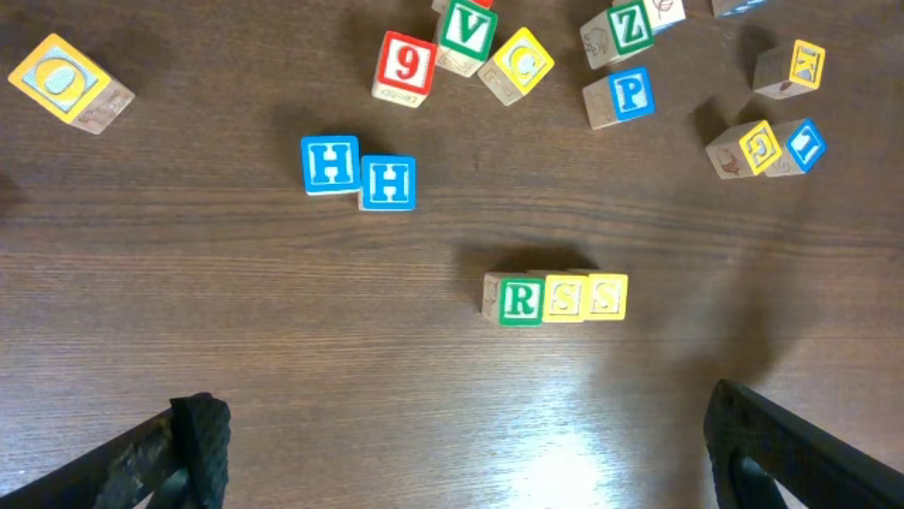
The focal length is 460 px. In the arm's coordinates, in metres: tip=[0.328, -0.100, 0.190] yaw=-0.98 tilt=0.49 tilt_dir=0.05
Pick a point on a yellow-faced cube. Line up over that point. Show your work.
Yellow-faced cube: pixel (603, 301)
Where the gripper would land: (364, 295)
Offset right in the picture: about 0.155 m
Offset up in the picture: about -0.004 m
Picture right, in the arm's axes = (cos(yaw), sin(yaw)) = (cos(-0.98), sin(-0.98)) = (0.557, -0.830)
Picture up, in the arm's axes = (-sin(yaw), cos(yaw)) = (0.830, 0.557)
Move = offset right * picture right + offset up * picture up = 0.155 * (0.557, -0.830) + (-0.004) * (0.830, 0.557) = (0.083, -0.131) m
Goal = tip + move = (0.328, -0.100) + (0.083, -0.131) = (0.411, -0.231) m
Length of the move = sqrt(0.083^2 + (-0.131)^2) = 0.155 m
Lined up before moving (within 0.02 m)? 0.155 >= 0.02, so no
